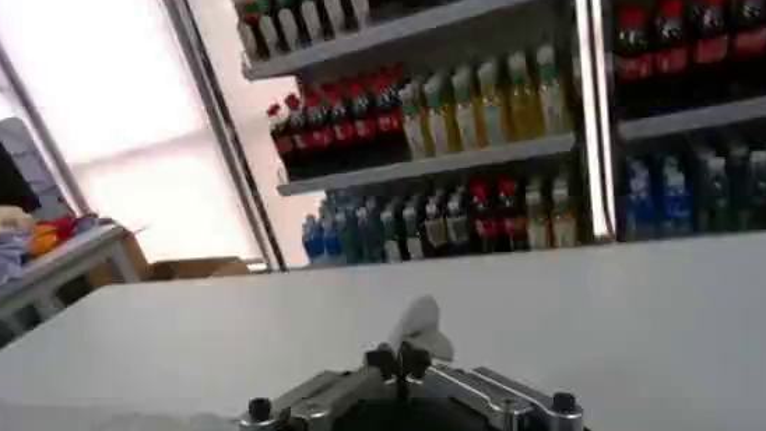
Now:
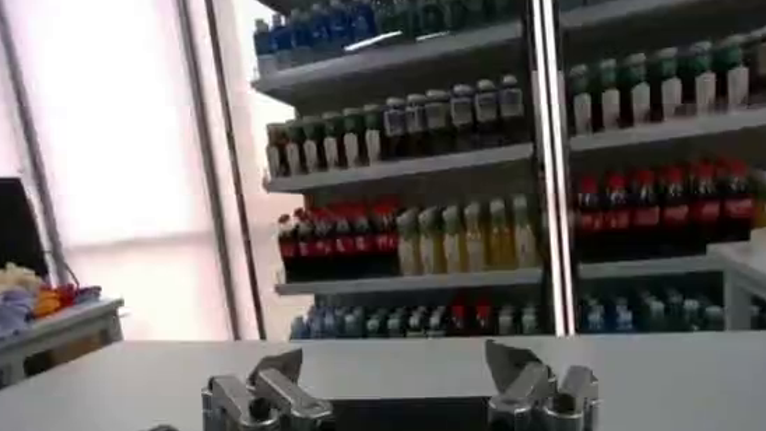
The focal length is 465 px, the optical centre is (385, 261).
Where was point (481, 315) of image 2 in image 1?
[505, 194]
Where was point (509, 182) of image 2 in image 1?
[531, 29]
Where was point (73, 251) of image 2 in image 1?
[77, 166]
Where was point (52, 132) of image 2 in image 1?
[15, 39]
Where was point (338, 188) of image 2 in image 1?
[330, 64]
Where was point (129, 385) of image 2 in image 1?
[100, 349]
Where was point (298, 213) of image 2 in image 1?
[289, 101]
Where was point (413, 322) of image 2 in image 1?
[430, 210]
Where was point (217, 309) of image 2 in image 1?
[233, 212]
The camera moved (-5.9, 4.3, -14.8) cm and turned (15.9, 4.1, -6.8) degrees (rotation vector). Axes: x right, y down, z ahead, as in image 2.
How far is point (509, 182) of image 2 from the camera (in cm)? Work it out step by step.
In image 1: (531, 29)
Lens distortion: small
Corrected for the turn = (531, 29) rotated by (-15.9, -4.1, 6.8) degrees = (501, 191)
Parallax in y = 191 - 182 = 9 px, too small to triangulate
Depth by eye: about 165.7 cm
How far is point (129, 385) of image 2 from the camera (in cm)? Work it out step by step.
In image 1: (100, 349)
Lens distortion: small
Corrected for the turn = (100, 349) rotated by (-15.9, -4.1, 6.8) degrees = (5, 459)
Parallax in x = 5 - 129 = -124 px
Pixels from centre = 5 - 385 = -380 px
Depth = (focal length * move right - pixels from centre * move ahead) / parallax = (465 * (-5.9) - (-380) * (-14.8)) / (-124) = (-2743.5 - 5624) / (-124) = -8367.5 / (-124) = 67.5 cm
